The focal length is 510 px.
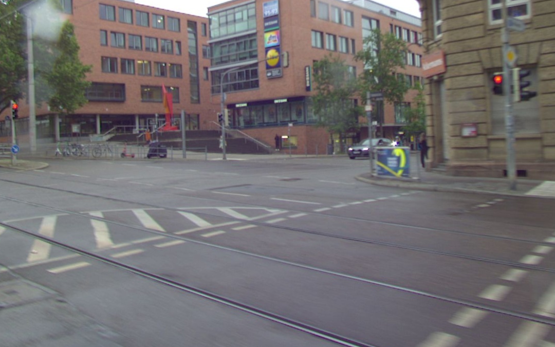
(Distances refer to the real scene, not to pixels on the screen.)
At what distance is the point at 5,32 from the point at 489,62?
3863 centimetres

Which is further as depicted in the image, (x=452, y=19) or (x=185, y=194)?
(x=452, y=19)

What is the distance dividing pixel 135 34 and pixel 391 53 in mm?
33362

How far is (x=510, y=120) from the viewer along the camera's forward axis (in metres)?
14.0

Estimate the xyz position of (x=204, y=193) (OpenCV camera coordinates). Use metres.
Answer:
(-2.20, 0.56, 15.31)

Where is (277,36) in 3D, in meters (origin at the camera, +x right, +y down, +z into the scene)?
(-0.06, -13.77, 52.20)

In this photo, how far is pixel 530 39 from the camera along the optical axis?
616 inches

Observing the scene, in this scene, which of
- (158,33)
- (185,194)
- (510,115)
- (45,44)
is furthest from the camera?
(158,33)

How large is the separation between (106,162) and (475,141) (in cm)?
2521

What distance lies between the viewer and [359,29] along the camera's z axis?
6279 cm

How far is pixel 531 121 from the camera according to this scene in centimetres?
1617

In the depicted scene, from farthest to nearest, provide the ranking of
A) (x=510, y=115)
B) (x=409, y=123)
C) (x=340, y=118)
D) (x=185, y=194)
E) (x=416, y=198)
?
1. (x=409, y=123)
2. (x=340, y=118)
3. (x=510, y=115)
4. (x=185, y=194)
5. (x=416, y=198)

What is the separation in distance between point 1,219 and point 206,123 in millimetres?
66126

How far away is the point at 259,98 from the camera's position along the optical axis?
54539mm

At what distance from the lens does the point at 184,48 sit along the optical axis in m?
72.3

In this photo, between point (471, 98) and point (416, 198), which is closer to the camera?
point (416, 198)

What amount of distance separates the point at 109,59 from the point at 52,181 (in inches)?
1845

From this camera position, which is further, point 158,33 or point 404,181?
point 158,33

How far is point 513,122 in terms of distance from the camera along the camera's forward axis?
45.9 feet

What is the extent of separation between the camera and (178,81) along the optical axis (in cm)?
7139

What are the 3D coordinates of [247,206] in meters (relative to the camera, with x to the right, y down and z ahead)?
(-0.70, 0.71, 11.73)

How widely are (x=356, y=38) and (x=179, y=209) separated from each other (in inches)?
2157

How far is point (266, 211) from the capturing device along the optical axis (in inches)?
429
